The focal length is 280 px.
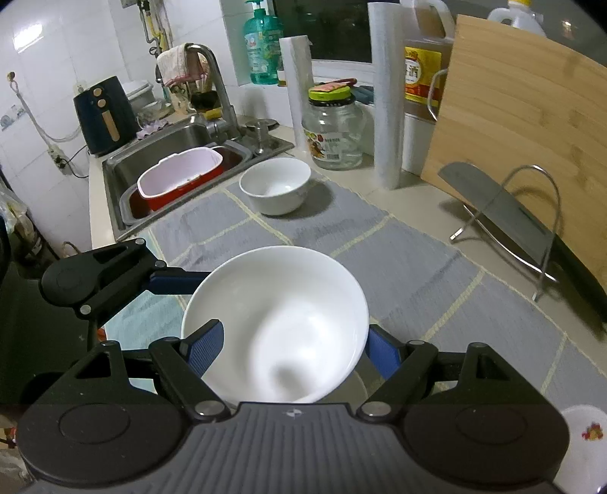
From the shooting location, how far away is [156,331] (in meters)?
0.305

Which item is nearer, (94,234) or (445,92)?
(445,92)

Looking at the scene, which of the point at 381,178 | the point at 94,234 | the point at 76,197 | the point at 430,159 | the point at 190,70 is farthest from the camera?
the point at 76,197

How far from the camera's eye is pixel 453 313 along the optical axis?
0.877 feet

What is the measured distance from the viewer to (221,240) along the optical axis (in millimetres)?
394

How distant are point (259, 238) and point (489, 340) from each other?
0.311m

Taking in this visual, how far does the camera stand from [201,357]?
4.29 inches

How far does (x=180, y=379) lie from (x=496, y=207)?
13.69 inches

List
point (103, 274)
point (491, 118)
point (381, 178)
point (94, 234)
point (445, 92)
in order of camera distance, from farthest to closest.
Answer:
point (94, 234)
point (381, 178)
point (445, 92)
point (491, 118)
point (103, 274)

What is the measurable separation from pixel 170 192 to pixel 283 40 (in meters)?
0.367

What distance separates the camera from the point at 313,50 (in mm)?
610

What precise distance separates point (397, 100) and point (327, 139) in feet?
0.475

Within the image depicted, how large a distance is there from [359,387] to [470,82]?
358mm

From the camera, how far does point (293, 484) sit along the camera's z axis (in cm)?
3.6

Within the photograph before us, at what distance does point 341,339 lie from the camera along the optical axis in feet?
0.513

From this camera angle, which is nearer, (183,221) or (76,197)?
(183,221)

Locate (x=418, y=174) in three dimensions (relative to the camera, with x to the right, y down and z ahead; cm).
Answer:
(22.2, -15.0, 45.1)

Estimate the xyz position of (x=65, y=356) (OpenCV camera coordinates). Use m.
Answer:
(-0.115, 0.049, 0.102)

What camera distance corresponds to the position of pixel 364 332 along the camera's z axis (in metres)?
0.132

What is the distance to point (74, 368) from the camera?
0.059m

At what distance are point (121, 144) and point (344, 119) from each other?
0.919 meters

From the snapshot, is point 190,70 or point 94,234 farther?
point 190,70

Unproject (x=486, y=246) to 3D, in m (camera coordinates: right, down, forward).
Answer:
(0.266, -0.018, 0.323)
